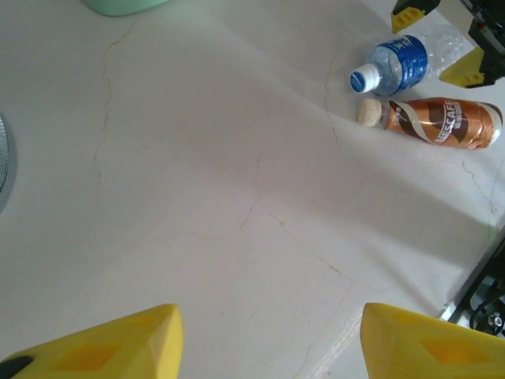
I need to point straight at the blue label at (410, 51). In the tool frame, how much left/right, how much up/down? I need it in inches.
Right 6.5 inches / up 2.5 inches.
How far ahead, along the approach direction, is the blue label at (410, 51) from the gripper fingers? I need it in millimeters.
About 350 millimeters.
